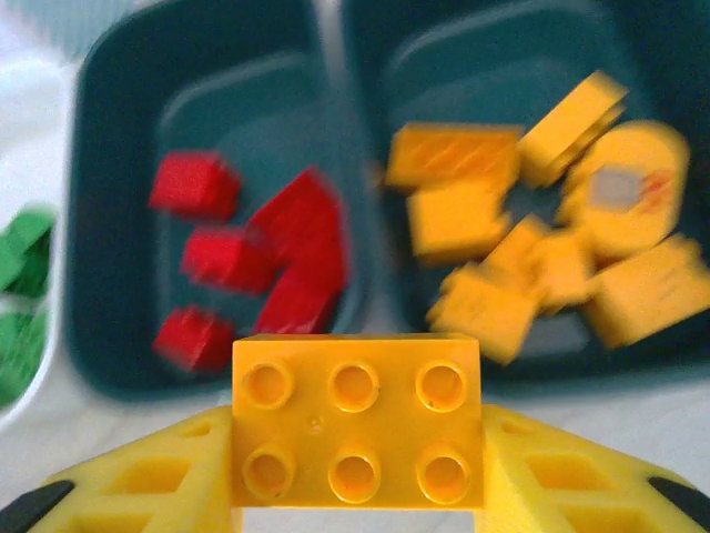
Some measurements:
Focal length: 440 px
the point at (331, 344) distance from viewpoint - 81 mm
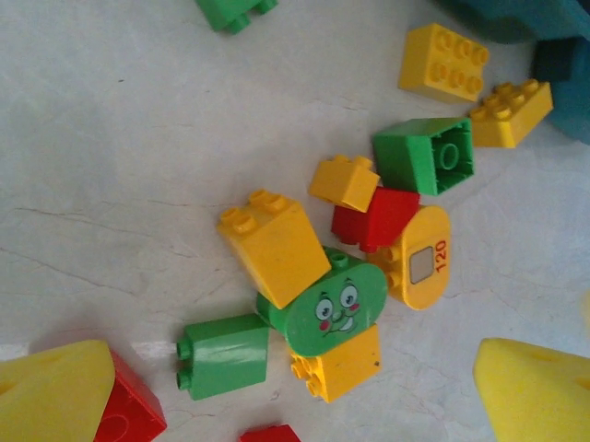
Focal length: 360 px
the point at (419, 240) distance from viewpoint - 199 mm
